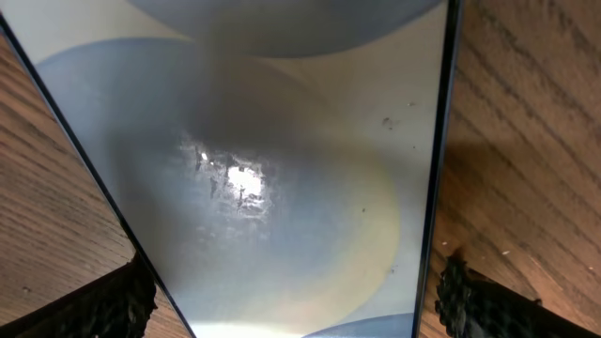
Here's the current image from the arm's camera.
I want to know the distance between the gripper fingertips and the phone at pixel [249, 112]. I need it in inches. 2.2 inches
